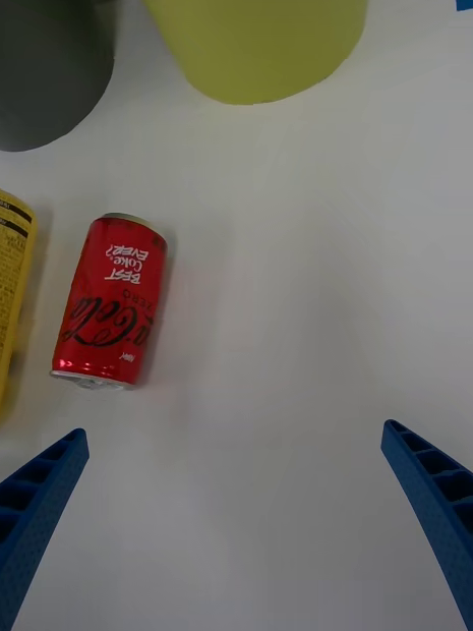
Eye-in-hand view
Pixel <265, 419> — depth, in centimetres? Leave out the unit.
23.7
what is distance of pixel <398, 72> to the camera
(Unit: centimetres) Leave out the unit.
29.1
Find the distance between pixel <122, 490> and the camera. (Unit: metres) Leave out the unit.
0.246
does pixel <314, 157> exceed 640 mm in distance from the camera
No
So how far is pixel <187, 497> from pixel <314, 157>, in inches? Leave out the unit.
9.5
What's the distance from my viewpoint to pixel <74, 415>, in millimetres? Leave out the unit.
270
